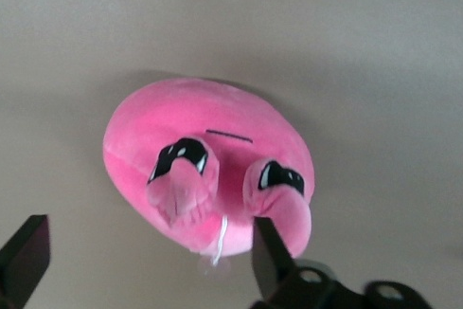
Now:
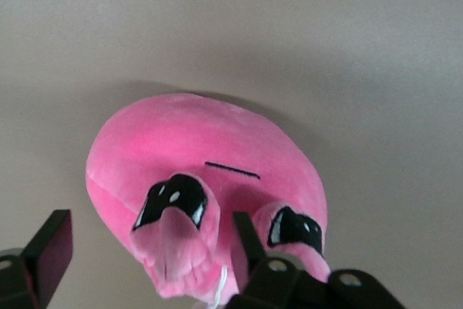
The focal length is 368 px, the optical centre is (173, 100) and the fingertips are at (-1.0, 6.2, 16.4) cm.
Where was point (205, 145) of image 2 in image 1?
[206, 116]
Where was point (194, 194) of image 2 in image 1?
[197, 150]
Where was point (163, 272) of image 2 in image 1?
[174, 208]
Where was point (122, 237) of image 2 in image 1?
[137, 201]
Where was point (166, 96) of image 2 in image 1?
[171, 79]
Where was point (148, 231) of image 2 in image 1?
[160, 182]
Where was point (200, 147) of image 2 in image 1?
[201, 118]
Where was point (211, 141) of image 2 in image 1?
[211, 113]
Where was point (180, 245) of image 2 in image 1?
[186, 186]
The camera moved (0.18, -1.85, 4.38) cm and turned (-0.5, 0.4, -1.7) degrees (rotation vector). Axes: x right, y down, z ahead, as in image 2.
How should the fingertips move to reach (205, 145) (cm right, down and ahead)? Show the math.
In image 1: (206, 116)
Lens distortion: small
Without the rotation = (206, 116) rotated by (0.5, -0.4, 1.7) degrees = (203, 114)
Disparity in y = 114 − 145 = -31 px
Pixels from centre = 114 − 100 = 14 px
Depth = (focal length × move down − pixels from centre × move ahead) ÷ disparity = (368 × (-1.85) − 14 × 4.38) ÷ (-31) = (-680.8 − 61.32) ÷ (-31) = -742.12 ÷ (-31) = 23.9 cm
Right of the camera = (x − centre x) × depth ÷ focal length = (205 − 173) × 23.9 ÷ 368 = 2.1 cm
Down from the camera = (y − centre y) × depth ÷ focal length = (145 − 100) × 23.9 ÷ 368 = 2.9 cm
Offset = (right, down, depth) − fingertips = (2.1, 2.9, 23.9) − (-1.0, 6.2, 16.4) = (3.1, -3.3, 7.5) cm
Between the fingers? no
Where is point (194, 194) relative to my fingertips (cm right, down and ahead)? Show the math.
In image 1: (197, 150)
Lens distortion: small
Without the rotation = (197, 150) rotated by (0.5, -0.4, 1.7) degrees = (193, 147)
Disparity in y = 147 − 194 = -47 px
Pixels from centre = 147 − 100 = 47 px
Depth = (focal length × move down − pixels from centre × move ahead) ÷ disparity = (368 × (-1.85) − 47 × 4.38) ÷ (-47) = (-680.8 − 205.86) ÷ (-47) = -886.66 ÷ (-47) = 18.9 cm
Right of the camera = (x − centre x) × depth ÷ focal length = (194 − 173) × 18.9 ÷ 368 = 1.1 cm
Down from the camera = (y − centre y) × depth ÷ focal length = (194 − 100) × 18.9 ÷ 368 = 4.8 cm
Offset = (right, down, depth) − fingertips = (1.1, 4.8, 18.9) − (-1.0, 6.2, 16.4) = (2.1, -1.4, 2.5) cm
Between the fingers? no
